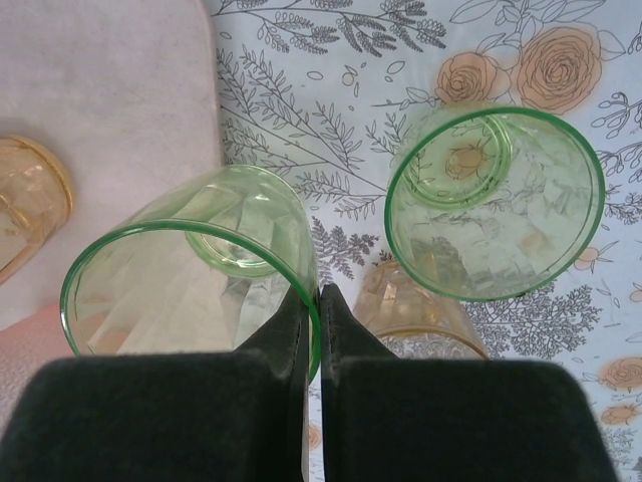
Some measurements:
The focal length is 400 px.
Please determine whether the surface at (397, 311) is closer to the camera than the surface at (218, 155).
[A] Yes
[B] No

[A]

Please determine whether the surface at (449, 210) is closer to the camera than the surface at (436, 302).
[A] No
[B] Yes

[A]

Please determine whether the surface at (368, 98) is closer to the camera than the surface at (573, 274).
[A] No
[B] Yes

[B]

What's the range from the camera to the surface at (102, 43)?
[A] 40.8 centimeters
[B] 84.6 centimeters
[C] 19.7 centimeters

[C]

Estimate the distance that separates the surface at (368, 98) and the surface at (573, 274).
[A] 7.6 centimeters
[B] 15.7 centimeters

[B]

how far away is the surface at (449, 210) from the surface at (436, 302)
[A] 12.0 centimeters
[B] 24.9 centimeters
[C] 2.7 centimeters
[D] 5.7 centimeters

[D]

